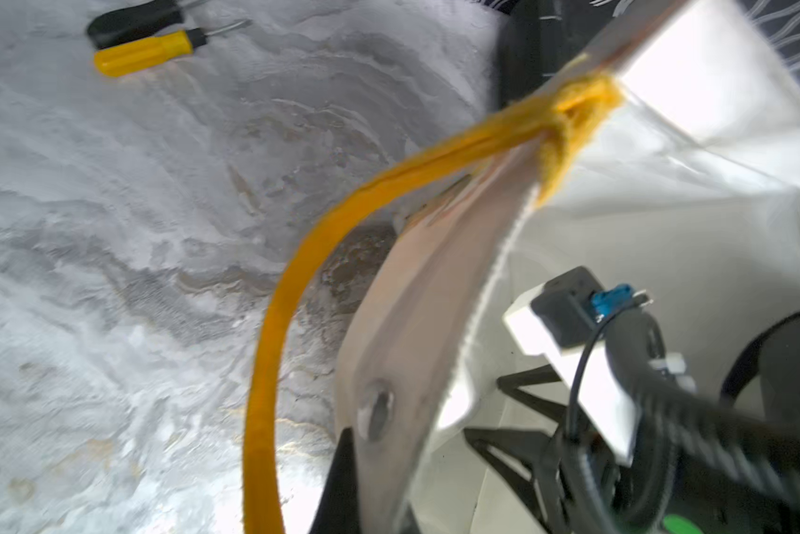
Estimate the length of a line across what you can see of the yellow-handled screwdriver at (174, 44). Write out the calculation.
Real size ~ 13.7 cm
Opposite edges: (95, 67), (250, 23)
Size in pixels = sqrt((250 - 95)**2 + (67 - 23)**2) = 161 px
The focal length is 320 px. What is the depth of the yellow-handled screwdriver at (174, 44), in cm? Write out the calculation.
Depth = focal length * real size / size in pixels = 320 * 13.7 / 161 = 27.2 cm
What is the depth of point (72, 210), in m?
0.244
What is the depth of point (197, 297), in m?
0.264
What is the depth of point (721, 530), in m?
0.157
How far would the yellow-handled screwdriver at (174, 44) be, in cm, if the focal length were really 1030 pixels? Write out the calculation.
Depth = focal length * real size / size in pixels = 1030 * 13.7 / 161 = 87.6 cm
